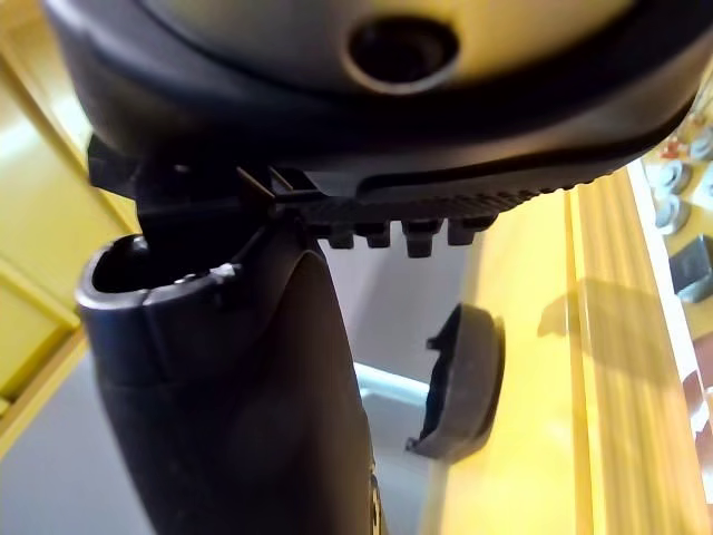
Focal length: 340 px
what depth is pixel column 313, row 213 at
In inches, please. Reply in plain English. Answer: The camera sees pixel column 313, row 213 at a depth of 3.2 inches.
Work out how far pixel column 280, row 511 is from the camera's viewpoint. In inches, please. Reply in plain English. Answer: From the look of it, pixel column 280, row 511 is 2.6 inches from the camera.
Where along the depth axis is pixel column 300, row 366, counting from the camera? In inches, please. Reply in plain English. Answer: Measured from the camera, pixel column 300, row 366 is 2.6 inches away.
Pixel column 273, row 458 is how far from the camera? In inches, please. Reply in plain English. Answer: Pixel column 273, row 458 lies at roughly 2.4 inches from the camera.
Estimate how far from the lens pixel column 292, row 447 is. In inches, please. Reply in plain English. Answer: Relative to the camera, pixel column 292, row 447 sits at a depth of 2.5 inches.
